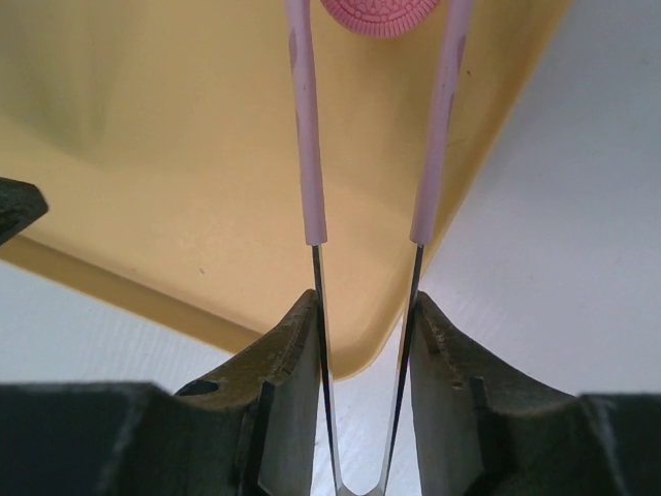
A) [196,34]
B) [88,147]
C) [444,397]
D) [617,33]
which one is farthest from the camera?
[88,147]

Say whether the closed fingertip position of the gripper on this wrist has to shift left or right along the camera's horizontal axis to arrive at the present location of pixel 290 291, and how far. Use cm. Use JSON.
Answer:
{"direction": "left", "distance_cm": 3.1}

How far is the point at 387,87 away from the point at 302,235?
0.073 metres

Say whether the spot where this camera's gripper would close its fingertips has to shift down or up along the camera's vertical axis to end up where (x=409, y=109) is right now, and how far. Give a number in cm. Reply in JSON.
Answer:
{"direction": "up", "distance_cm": 7.2}

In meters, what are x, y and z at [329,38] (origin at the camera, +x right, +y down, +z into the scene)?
(0.000, -0.079, 0.169)

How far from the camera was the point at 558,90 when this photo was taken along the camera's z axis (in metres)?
0.162

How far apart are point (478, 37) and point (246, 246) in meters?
0.130

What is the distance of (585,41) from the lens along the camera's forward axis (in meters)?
0.155

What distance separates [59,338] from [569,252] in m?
0.257

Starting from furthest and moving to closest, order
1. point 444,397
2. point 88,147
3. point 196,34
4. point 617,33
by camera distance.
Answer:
point 88,147 → point 196,34 → point 617,33 → point 444,397

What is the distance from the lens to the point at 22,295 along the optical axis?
23.8 centimetres

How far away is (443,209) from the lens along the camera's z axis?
0.608 ft

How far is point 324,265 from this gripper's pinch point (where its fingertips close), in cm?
5.8

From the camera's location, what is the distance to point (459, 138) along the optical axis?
17.4cm

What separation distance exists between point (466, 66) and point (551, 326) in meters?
0.122

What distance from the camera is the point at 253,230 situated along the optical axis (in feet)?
0.670

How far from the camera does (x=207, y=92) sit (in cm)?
18.4

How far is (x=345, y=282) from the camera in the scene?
0.677 feet

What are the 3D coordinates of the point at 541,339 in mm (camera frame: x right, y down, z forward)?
(100, 44, 203)

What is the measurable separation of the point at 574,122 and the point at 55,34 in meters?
0.208

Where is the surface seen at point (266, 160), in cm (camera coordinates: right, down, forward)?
(-2.6, -3.7, 19.1)

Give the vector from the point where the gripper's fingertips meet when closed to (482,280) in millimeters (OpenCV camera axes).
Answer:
(56, -2, 47)

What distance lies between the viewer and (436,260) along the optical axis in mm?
196

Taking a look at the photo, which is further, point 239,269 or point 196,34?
point 239,269

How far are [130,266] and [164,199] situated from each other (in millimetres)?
40

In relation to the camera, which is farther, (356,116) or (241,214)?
(241,214)

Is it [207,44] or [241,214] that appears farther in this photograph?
[241,214]
